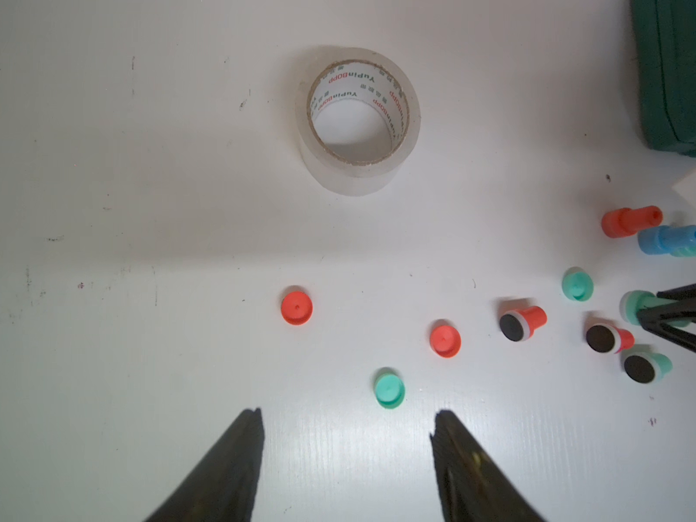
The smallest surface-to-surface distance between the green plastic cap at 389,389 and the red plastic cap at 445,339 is 4 centimetres.
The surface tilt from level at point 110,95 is 0 degrees.
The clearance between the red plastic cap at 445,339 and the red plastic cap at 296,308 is 11 centimetres.
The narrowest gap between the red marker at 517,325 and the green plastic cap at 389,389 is 10 centimetres.
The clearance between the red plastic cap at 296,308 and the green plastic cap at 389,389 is 8 centimetres.
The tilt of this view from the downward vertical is 8 degrees.
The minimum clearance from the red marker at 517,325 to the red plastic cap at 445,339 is 4 centimetres.
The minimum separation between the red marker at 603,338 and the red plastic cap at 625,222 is 8 centimetres.
